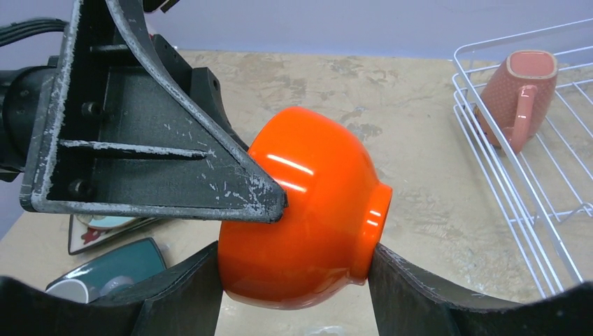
From the viewpoint of this photo, the spot at column 44, row 250 is 19.6 inches away.
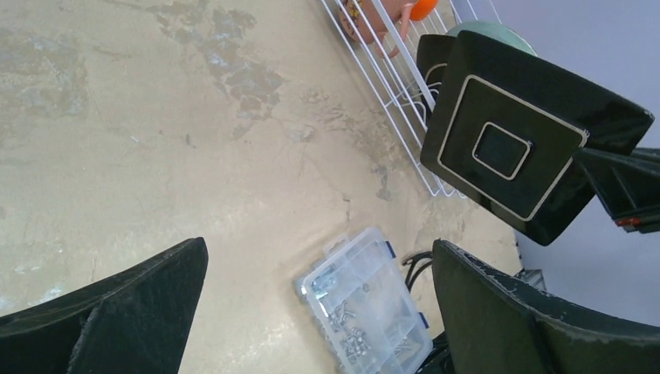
From the viewpoint of this photo, the spot at column 611, row 22 is 25.8 inches away.
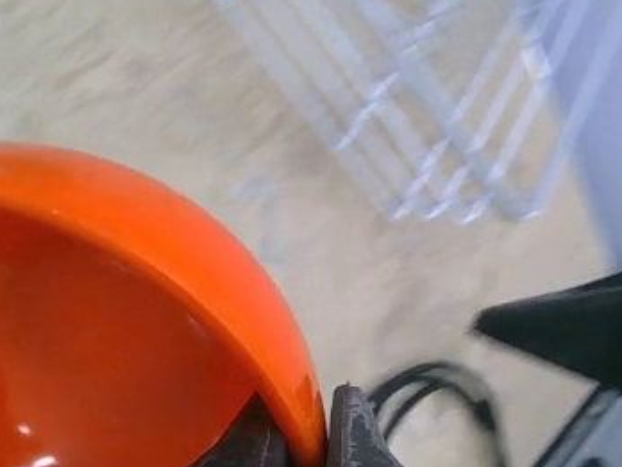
From the viewpoint of this photo, the spot at column 102, row 315 is 6.7 inches away.
